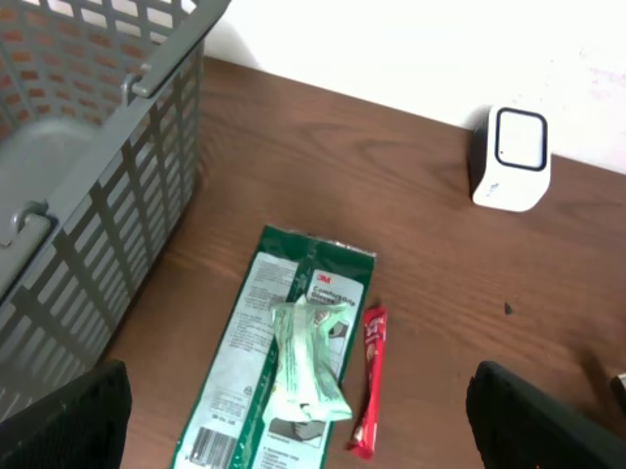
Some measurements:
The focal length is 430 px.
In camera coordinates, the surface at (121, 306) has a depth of 39 cm.
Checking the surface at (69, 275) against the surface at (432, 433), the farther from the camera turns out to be the surface at (432, 433).
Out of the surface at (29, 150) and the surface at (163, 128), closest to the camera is the surface at (163, 128).
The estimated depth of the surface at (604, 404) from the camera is 48 cm.
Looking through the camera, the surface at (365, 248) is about 54 cm away.
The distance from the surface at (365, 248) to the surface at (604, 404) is 32 cm.
